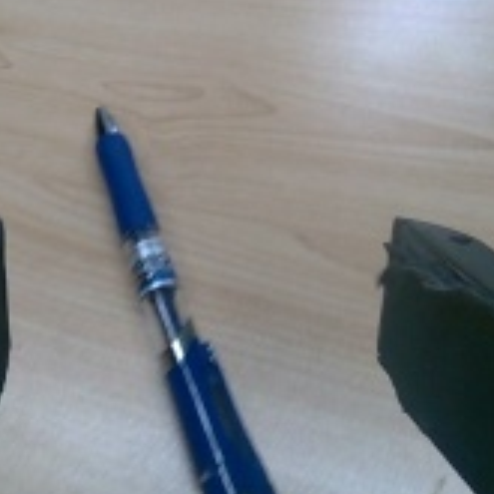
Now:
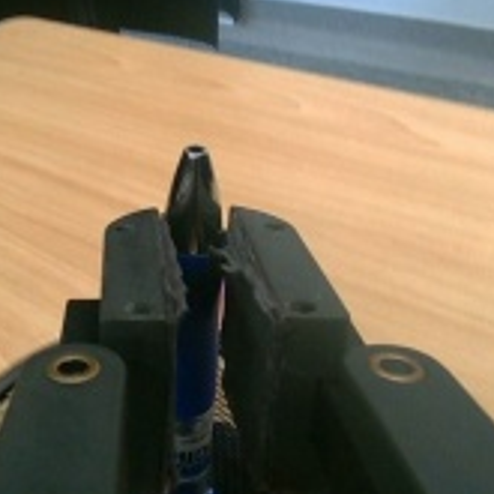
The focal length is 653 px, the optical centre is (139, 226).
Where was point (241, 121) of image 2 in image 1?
out of view
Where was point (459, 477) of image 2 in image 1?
on the gripper
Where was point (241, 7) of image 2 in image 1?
out of view
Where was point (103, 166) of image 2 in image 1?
out of view
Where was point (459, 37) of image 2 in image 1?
out of view
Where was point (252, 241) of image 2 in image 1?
on the gripper
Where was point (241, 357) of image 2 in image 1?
on the gripper
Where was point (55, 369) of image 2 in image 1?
on the gripper
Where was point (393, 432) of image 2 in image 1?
on the gripper
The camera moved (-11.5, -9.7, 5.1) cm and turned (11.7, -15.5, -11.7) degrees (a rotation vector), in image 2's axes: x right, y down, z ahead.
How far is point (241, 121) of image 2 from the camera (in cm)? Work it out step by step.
In image 1: out of view, so can't triangulate
Estimated depth ≈ 39.5 cm
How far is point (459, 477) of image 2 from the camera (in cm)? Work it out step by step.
In image 1: it moves with the camera, so can't triangulate
Estimated depth ≈ 5.5 cm
